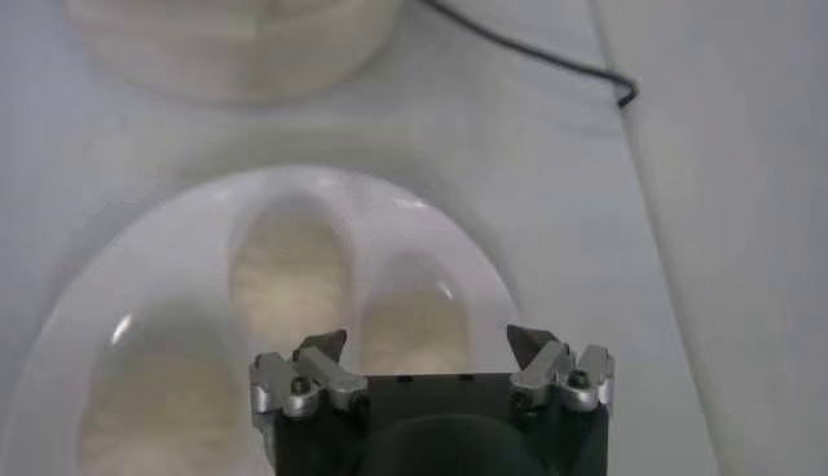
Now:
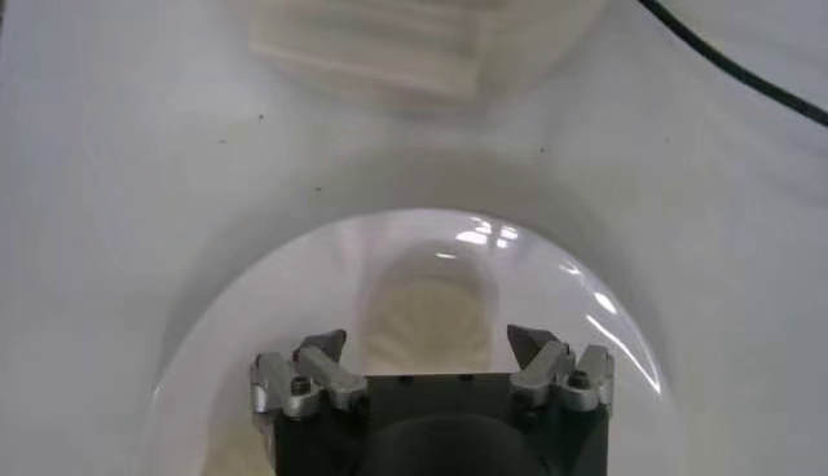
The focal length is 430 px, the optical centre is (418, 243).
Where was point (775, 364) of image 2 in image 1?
[590, 248]
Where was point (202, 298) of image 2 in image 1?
[79, 258]
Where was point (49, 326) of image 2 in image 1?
out of view
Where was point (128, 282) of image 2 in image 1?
[0, 254]
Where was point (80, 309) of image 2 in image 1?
out of view
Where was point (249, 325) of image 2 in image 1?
[124, 268]
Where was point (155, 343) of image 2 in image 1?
[33, 305]
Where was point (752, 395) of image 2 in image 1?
[576, 274]
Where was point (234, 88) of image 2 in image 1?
[96, 81]
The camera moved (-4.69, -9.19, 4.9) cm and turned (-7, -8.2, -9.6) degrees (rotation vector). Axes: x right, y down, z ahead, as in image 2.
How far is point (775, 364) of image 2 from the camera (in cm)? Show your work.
Match in image 1: (590, 248)
Lens distortion: small
Corrected for the turn = (590, 248) rotated by (7, 8.2, 9.6) degrees = (667, 230)
Shift in y = 230 - 364 = -134 px
Pixels from centre = 230 - 243 = -13 px
Depth = (focal length · move down - pixels from centre · move ahead) / shift = (430 · (-9.19) - (-13) · 4.9) / (-134) = (-3951.7 - (-63.7)) / (-134) = -3888 / (-134) = 29.0 cm
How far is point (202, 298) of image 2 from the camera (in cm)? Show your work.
Match in image 1: (79, 258)
Lens distortion: small
Corrected for the turn = (79, 258) rotated by (7, 8.2, 9.6) degrees = (172, 159)
Shift in y = 159 - 298 = -139 px
Pixels from centre = 159 - 243 = -84 px
Depth = (focal length · move down - pixels from centre · move ahead) / shift = (430 · (-9.19) - (-84) · 4.9) / (-139) = (-3951.7 - (-411.6)) / (-139) = -3540.1 / (-139) = 25.5 cm
